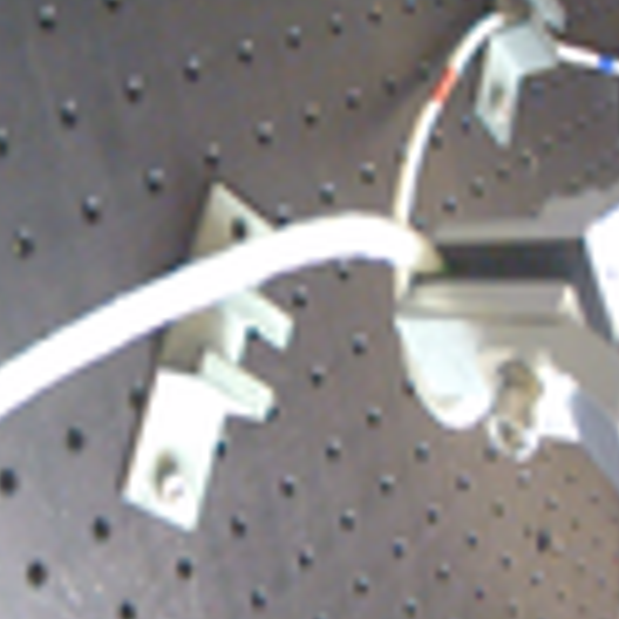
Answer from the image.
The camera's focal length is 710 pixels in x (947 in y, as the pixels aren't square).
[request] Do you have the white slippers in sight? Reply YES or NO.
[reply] NO
[request] checking depth order, pixel (187, 588) or pixel (404, 574) nearer the camera?
[reply] Pixel (187, 588)
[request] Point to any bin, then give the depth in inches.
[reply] No bin in this image
[request] Give the pixel coordinates of any fixture.
[reply] (221, 363)
